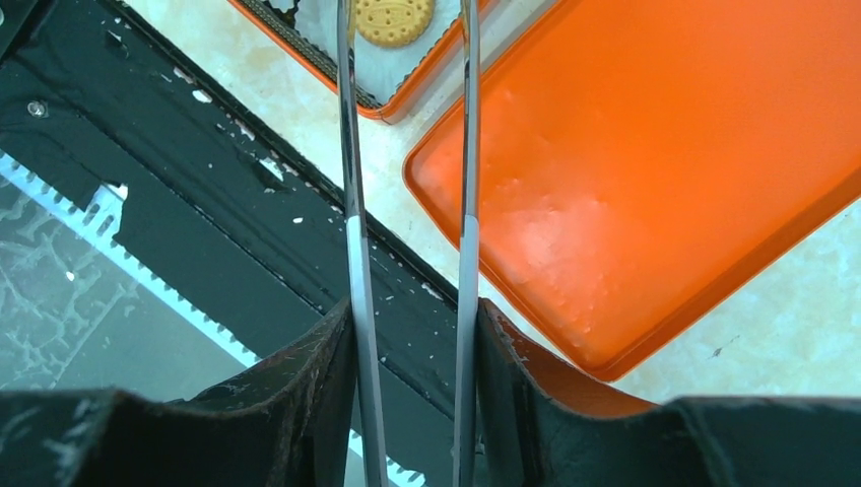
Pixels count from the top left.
Question: If the hand keeps moving straight where it points, how far until the fingertips are level with the orange box at (671, 107)? Roughly is fine. Say it as you would aloud.
Answer: Fifteen centimetres.

Question: Exercise: find the lateral displacement from the fingertips to the orange box at (671, 107). Roughly is fine. Say it as you would aloud.
Answer: Right fifteen centimetres.

